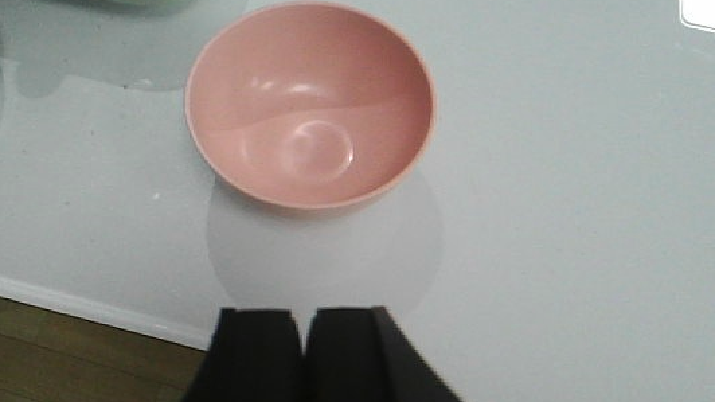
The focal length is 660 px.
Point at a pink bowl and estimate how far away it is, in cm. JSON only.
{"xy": [309, 97], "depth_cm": 41.5}
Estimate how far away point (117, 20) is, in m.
0.453
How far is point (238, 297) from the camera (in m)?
0.362
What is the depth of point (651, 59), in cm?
44.5
